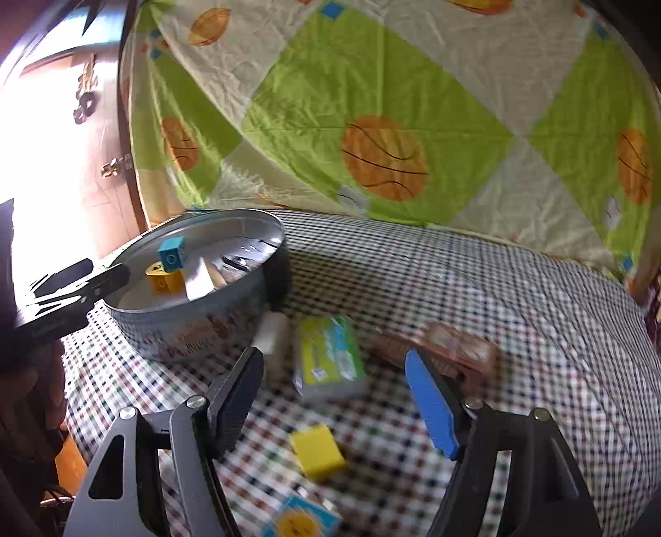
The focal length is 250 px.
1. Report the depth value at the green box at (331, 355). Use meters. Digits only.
0.192
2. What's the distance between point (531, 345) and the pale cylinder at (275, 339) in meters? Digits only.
0.264
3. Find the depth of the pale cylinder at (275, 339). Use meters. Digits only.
0.193
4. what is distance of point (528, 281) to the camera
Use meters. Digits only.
0.306
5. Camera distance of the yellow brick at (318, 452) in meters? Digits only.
0.125
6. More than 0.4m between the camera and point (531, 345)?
No
